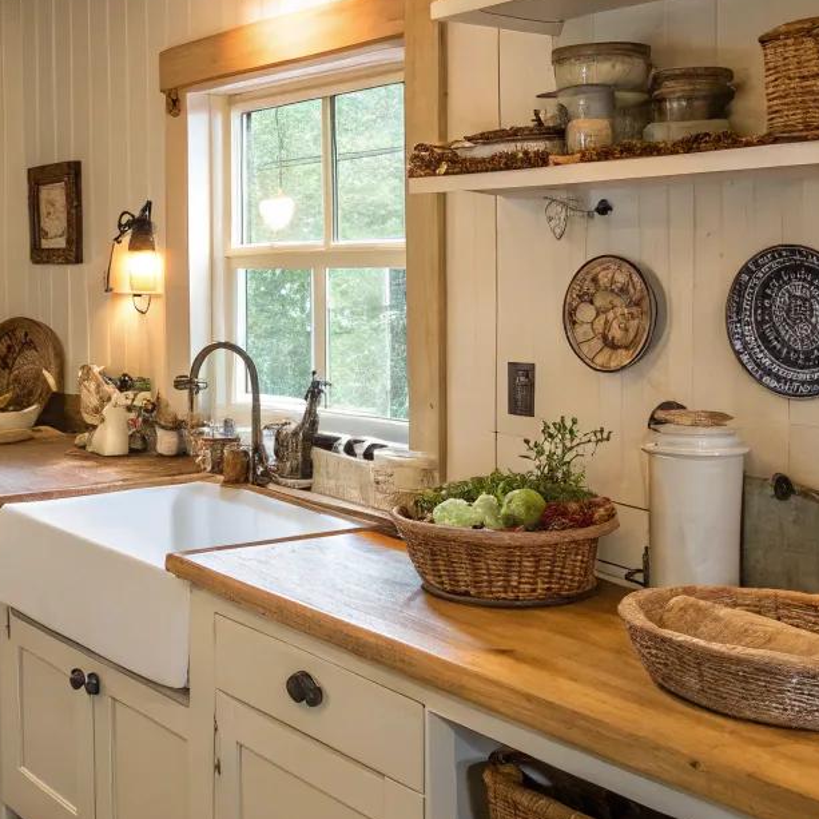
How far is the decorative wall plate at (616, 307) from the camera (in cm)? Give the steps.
Edges: (610, 254), (610, 375)
Actual span ≈ 21.5 cm
Span in the image = 375 - 254 = 121 px
Focal length ≈ 1320 px
Depth = focal length · actual span / span in the image = 1320 · 21.5 / 121 = 234.5 cm
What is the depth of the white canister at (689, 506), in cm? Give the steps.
Edges: (690, 407), (690, 586)
Actual span ≈ 27.6 cm
Span in the image = 586 - 407 = 179 px
Depth = focal length · actual span / span in the image = 1320 · 27.6 / 179 = 203.5 cm
